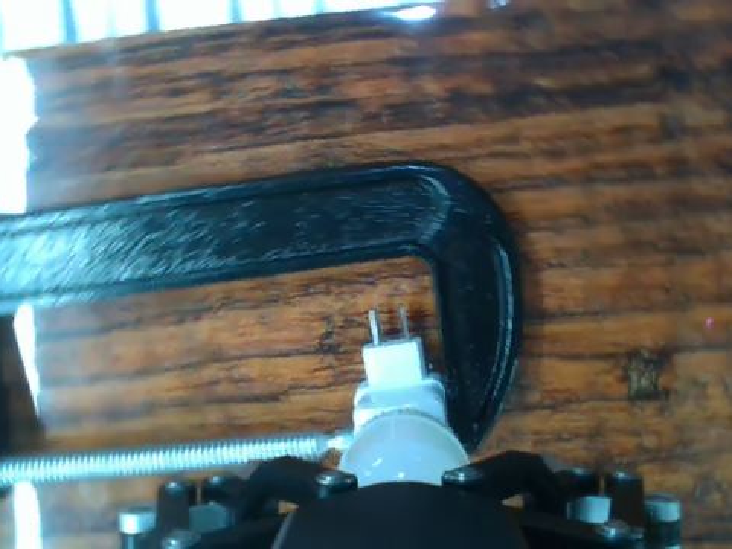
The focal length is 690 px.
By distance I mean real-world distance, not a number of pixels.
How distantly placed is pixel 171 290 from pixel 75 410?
3.17 inches

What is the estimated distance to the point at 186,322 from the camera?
358 mm

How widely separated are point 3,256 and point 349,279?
0.167 metres

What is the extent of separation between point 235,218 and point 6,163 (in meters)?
0.118

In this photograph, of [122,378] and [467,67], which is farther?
[122,378]

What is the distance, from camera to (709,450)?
347 millimetres

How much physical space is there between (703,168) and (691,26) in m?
0.069

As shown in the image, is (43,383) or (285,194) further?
(43,383)

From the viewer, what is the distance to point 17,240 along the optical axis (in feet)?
1.144

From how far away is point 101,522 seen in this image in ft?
1.220

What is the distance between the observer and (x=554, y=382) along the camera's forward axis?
1.144 feet

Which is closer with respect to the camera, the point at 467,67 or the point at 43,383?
the point at 467,67

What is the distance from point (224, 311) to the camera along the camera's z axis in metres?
0.356

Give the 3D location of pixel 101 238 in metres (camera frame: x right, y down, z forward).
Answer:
(-0.129, -0.018, 0.348)

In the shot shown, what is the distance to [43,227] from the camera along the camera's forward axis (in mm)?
350

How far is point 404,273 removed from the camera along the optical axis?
0.348 meters

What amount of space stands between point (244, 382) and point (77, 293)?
9.3 cm

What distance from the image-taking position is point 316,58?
340mm

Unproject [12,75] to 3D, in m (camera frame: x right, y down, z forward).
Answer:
(-0.172, -0.098, 0.351)

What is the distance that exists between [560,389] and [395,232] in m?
0.118

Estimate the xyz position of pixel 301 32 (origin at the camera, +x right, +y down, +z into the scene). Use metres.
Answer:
(-0.031, -0.118, 0.339)
